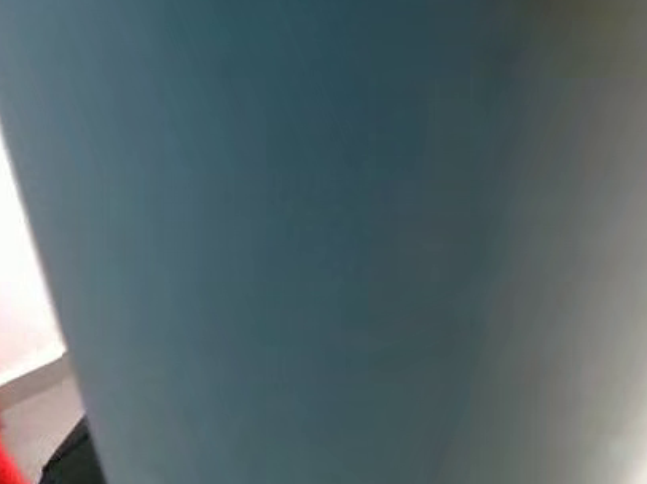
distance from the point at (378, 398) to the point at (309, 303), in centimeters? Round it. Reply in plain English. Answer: Straight-line distance, the point at (378, 398) to the point at (309, 303): 1 centimeter.
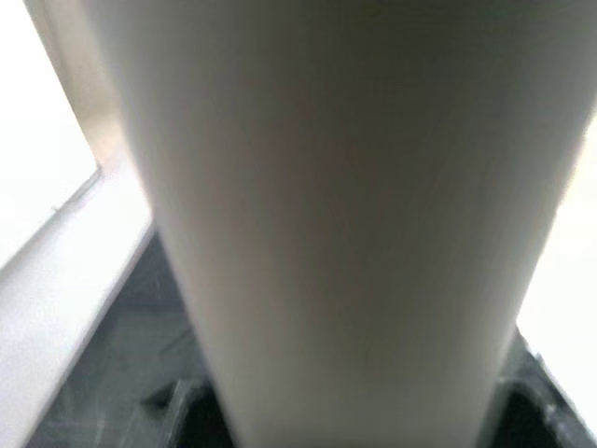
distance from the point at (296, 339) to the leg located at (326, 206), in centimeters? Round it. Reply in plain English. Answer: Straight-line distance, the point at (296, 339) to the leg located at (326, 206): 2 centimeters.
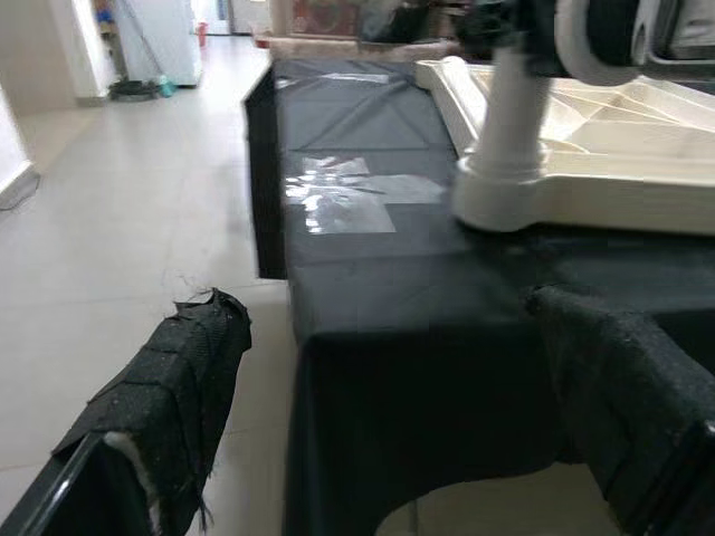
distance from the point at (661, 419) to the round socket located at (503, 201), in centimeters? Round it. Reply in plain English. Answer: Straight-line distance, the point at (661, 419) to the round socket located at (503, 201): 24 centimeters.
